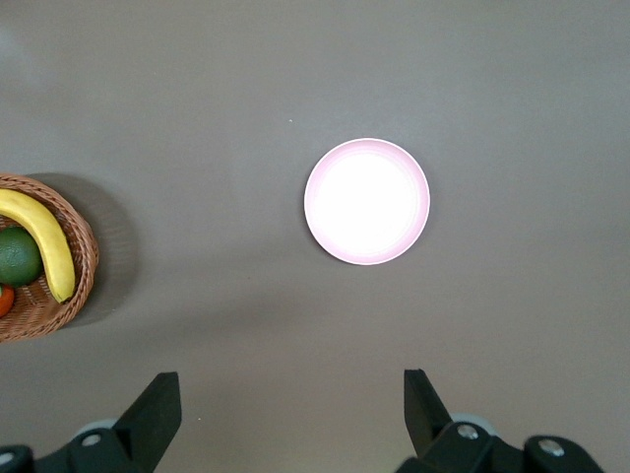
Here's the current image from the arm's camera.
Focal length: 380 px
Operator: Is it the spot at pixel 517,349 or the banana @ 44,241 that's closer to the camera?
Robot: The banana @ 44,241 sits closer.
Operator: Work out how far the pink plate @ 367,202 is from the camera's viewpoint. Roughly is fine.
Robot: Around 61 centimetres.
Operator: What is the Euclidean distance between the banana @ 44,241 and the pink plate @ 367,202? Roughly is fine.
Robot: About 49 centimetres apart.
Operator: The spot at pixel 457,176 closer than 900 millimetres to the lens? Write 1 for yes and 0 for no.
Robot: 1
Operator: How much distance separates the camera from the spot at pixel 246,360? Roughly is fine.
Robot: I'd say 65 centimetres.
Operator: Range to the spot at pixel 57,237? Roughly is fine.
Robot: It's roughly 56 centimetres from the lens.
